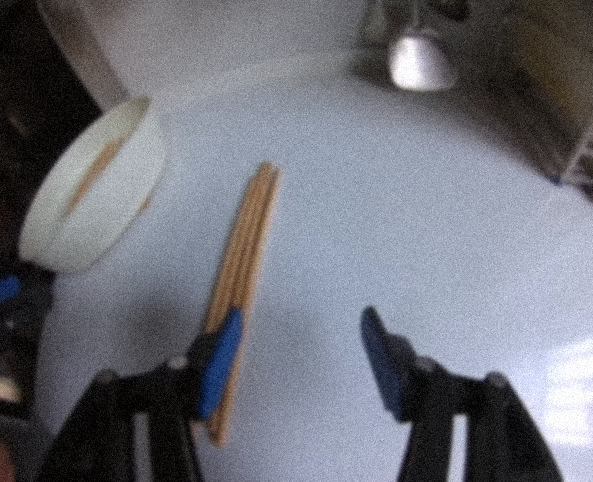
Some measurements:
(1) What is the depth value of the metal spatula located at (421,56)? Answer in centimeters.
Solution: 23.2
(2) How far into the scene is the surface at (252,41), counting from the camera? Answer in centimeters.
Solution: 31.5
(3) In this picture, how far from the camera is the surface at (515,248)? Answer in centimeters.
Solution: 15.5
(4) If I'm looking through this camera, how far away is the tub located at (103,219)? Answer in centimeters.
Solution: 21.0
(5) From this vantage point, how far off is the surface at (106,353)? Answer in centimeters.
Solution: 18.2
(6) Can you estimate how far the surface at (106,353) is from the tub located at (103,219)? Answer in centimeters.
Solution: 13.4
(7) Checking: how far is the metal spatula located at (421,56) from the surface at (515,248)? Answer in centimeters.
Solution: 25.1
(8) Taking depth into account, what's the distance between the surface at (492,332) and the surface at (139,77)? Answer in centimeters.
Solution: 62.6
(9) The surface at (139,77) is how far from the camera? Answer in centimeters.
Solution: 35.6
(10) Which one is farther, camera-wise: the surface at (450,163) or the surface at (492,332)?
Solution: surface at (450,163)
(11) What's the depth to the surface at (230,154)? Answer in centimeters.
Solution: 27.7
